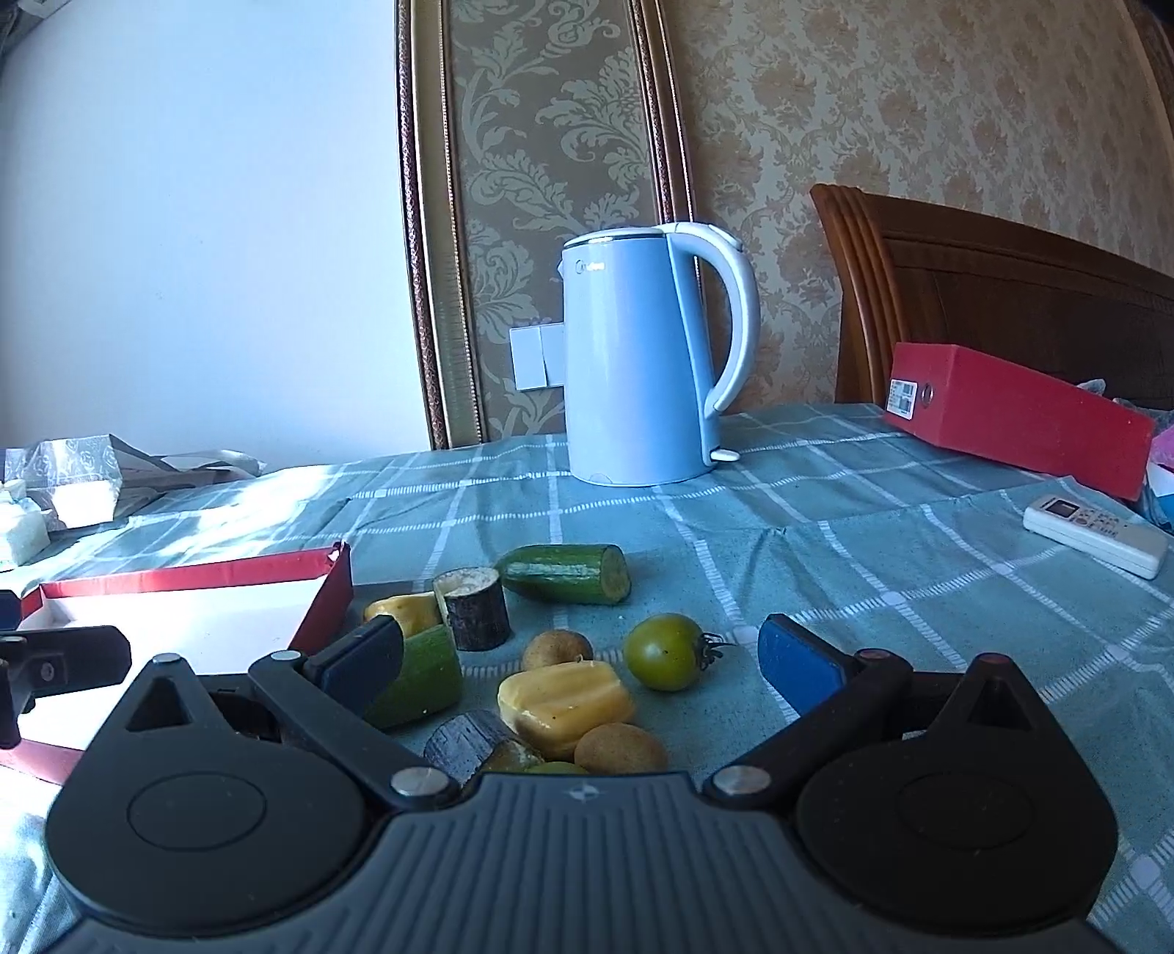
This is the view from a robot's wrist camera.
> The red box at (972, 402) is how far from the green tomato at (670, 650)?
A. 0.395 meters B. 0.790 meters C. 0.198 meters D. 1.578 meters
A.
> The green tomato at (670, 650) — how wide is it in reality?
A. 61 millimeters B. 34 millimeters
B.
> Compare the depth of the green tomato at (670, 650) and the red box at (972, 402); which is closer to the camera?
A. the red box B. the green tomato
B.
